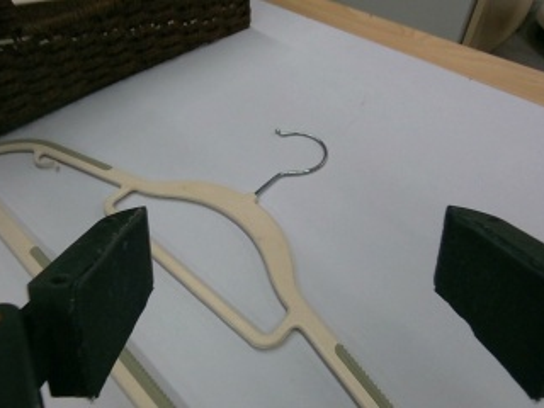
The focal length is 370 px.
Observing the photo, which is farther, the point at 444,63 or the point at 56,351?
the point at 444,63

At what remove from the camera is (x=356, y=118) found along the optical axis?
12.20 inches

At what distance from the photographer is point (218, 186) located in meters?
0.26

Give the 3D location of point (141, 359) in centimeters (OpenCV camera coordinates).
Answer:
(-6.6, 7.9, 18.5)

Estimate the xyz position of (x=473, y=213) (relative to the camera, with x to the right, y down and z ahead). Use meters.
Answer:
(0.051, 0.002, 0.095)

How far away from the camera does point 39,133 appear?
1.006 feet

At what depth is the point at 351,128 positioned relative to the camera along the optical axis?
0.30 metres

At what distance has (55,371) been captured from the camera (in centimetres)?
6.5

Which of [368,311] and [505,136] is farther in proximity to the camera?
[505,136]

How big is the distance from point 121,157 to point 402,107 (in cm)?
23.5

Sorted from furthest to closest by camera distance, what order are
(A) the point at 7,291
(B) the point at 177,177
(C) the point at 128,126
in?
1. (C) the point at 128,126
2. (B) the point at 177,177
3. (A) the point at 7,291

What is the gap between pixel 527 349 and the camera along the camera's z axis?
0.242 ft

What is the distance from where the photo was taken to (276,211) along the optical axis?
0.809 ft

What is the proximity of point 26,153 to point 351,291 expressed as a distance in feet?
0.89

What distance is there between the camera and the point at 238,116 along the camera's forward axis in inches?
12.43

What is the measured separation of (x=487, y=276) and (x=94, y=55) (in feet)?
1.14

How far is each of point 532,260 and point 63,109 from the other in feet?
1.20

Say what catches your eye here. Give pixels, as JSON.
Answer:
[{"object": "hanger", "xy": [242, 211]}]
